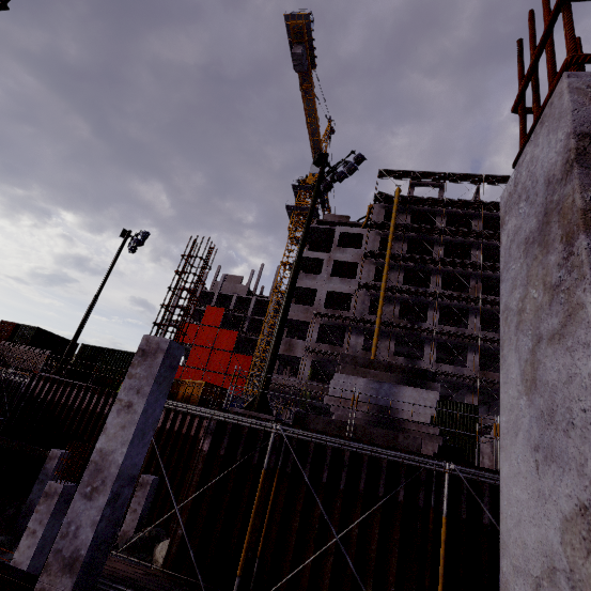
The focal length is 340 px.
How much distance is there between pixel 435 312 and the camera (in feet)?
114

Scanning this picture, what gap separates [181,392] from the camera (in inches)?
845

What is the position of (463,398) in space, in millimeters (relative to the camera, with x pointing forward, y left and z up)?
(33228, -16810, -10254)

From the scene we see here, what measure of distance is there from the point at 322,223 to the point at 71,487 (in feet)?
138

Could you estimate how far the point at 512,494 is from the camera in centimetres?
104

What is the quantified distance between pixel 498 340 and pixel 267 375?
93.5 ft

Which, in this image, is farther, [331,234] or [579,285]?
[331,234]

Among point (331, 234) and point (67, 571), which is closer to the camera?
point (67, 571)

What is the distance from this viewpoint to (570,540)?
725 millimetres

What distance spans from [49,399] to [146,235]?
12.5 metres

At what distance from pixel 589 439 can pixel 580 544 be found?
22 cm

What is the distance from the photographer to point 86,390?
20565 millimetres

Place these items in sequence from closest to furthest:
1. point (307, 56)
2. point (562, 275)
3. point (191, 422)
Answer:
1. point (562, 275)
2. point (191, 422)
3. point (307, 56)

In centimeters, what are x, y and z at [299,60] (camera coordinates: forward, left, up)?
(4551, -69, 3086)

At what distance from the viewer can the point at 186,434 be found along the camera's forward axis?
18.3 meters

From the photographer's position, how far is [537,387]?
98cm

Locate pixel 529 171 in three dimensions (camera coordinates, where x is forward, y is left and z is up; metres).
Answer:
(1.30, -0.91, 0.48)

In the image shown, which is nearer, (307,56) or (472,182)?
(472,182)

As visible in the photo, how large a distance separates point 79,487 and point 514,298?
23.2 ft

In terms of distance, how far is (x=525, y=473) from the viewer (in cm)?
98

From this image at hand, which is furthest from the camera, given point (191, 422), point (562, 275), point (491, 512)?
point (191, 422)

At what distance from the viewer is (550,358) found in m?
0.93

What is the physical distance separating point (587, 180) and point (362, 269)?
126 feet
